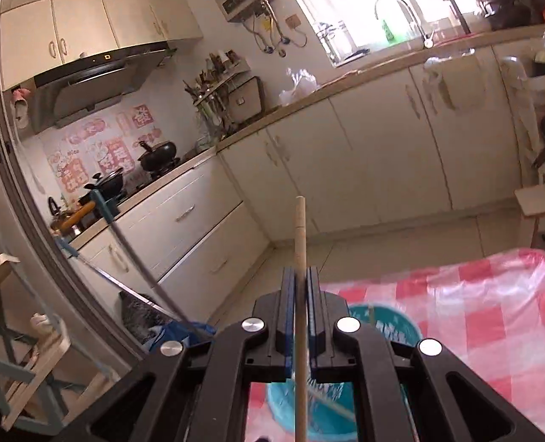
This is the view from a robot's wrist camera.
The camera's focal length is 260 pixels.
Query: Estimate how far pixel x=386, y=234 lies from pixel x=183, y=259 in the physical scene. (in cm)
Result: about 102.7 cm
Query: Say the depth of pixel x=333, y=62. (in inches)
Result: about 54.1 in
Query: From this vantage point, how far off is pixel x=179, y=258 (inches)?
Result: about 48.0 in
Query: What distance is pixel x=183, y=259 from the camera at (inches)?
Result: about 48.2 in
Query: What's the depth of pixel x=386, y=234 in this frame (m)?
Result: about 1.255 m
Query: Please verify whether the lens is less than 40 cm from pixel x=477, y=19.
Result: nope
